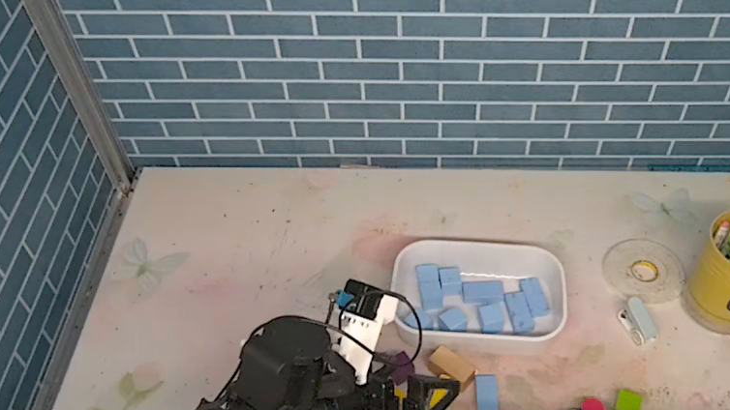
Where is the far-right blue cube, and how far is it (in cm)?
(493, 317), 102.9 cm
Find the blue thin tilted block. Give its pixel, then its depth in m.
(521, 319), 1.034 m
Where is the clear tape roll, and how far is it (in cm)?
(649, 271), 110.0 cm
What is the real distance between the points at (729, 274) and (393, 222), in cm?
51.6
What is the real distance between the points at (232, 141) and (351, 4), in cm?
35.1
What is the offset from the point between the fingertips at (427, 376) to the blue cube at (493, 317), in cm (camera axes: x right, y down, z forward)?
9.1, -3.0, 27.7
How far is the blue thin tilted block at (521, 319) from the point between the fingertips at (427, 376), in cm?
31.3
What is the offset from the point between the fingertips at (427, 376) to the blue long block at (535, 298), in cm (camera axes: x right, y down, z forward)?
15.7, -5.6, 30.6
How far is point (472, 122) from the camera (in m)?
1.19
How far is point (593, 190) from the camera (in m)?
1.23
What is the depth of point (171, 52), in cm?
108.3
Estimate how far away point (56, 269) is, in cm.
106.6
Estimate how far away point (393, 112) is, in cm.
118.0
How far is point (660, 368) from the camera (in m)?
1.01
